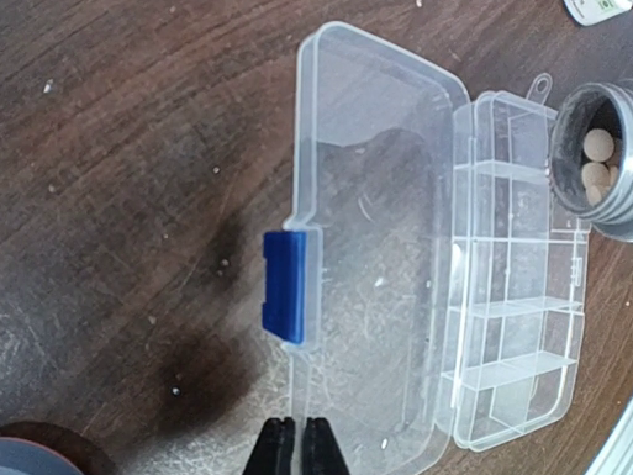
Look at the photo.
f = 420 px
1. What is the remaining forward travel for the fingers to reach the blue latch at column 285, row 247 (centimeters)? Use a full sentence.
The forward distance from the fingertips along the approach axis to the blue latch at column 285, row 247 is 1.8 centimeters.
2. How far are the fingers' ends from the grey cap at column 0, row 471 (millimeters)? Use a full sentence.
The gap between the jaw tips and the grey cap at column 0, row 471 is about 79 millimeters.
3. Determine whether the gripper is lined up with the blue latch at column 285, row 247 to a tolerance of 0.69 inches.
No
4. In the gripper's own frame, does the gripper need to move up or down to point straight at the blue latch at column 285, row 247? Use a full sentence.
For pointing at the blue latch at column 285, row 247, the required vertical shift in the tool frame is up.
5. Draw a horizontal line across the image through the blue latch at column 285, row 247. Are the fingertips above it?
No.
